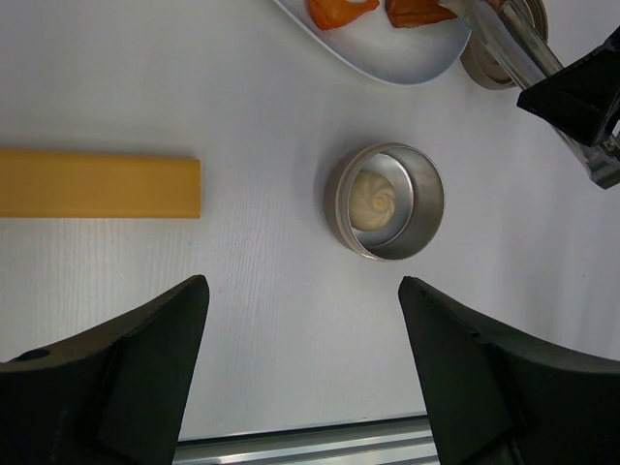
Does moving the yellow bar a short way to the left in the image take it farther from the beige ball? Yes.
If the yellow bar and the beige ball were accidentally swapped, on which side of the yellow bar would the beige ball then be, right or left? Left.
